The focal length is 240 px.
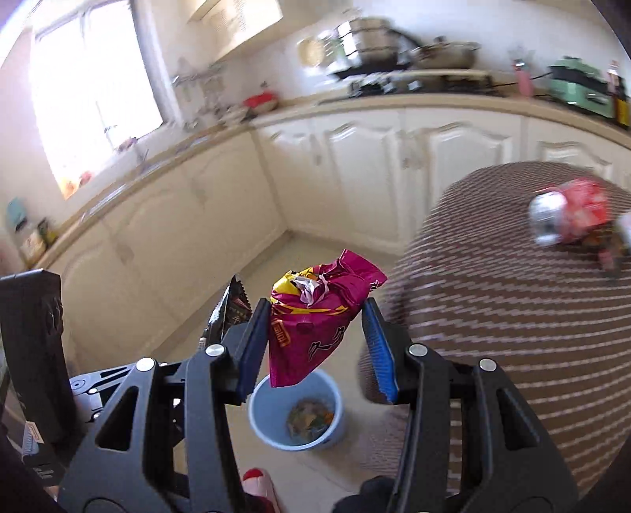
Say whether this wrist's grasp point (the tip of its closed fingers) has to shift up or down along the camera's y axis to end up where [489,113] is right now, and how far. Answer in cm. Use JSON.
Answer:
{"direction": "up", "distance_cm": 41.6}

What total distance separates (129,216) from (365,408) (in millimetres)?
1160

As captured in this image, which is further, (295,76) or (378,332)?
(295,76)

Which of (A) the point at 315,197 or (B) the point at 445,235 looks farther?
(A) the point at 315,197

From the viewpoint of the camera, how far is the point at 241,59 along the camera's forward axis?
1.468 meters

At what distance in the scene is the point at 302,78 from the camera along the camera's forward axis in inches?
54.73

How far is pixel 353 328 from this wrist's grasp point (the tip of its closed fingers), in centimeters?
89.2

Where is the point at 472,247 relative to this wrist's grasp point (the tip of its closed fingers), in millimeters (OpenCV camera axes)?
(143, -33, 65)

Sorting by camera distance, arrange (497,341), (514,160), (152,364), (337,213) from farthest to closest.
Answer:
(337,213) > (514,160) > (497,341) > (152,364)

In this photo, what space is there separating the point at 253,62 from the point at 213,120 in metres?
0.594

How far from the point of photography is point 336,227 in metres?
1.264

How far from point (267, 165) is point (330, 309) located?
1.289 meters

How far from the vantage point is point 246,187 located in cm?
123.6

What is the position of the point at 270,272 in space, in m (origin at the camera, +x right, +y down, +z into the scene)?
(-0.267, 0.171, 1.375)

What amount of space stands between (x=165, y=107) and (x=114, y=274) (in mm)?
1209

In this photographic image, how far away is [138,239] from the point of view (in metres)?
0.835

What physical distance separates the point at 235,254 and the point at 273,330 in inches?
48.71

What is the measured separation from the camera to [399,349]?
0.077 m

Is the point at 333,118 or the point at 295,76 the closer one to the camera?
the point at 333,118

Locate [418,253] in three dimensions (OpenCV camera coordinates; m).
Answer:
(0.097, 0.010, 0.222)

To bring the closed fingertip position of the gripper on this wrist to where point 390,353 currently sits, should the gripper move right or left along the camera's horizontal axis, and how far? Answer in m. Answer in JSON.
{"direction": "right", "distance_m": 0.024}

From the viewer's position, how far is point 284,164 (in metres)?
1.202

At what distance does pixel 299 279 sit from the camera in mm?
121

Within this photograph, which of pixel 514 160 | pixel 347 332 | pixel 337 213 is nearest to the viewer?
pixel 514 160

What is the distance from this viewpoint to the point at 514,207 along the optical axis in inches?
8.56

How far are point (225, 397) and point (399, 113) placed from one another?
2.788 ft

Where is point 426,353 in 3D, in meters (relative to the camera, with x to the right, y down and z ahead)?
(0.038, 0.038, 0.072)
